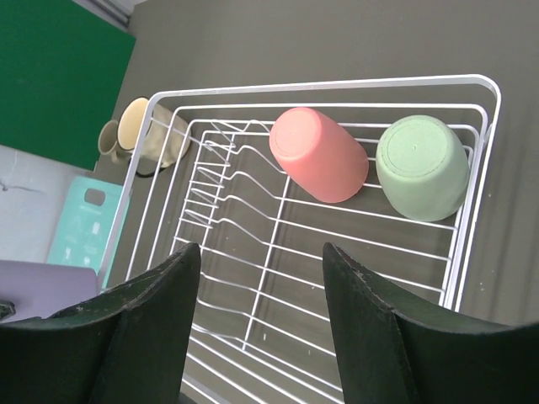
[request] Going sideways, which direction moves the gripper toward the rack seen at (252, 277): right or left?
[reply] left
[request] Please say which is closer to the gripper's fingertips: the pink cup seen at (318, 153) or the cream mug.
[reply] the pink cup
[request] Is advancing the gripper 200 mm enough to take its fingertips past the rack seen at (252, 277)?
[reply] yes
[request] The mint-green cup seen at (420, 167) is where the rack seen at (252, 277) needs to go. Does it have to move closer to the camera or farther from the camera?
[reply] closer
